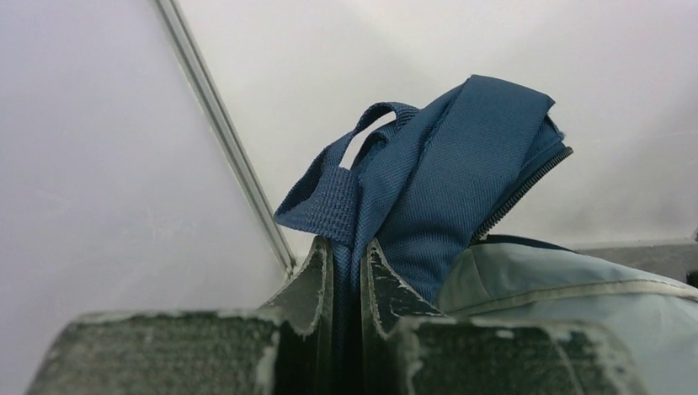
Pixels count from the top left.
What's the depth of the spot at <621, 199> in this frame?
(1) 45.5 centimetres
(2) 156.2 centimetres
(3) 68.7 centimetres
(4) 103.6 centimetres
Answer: 3
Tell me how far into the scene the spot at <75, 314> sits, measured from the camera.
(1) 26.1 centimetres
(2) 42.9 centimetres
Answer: 2
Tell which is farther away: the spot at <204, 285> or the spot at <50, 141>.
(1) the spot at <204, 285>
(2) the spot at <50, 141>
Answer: 1
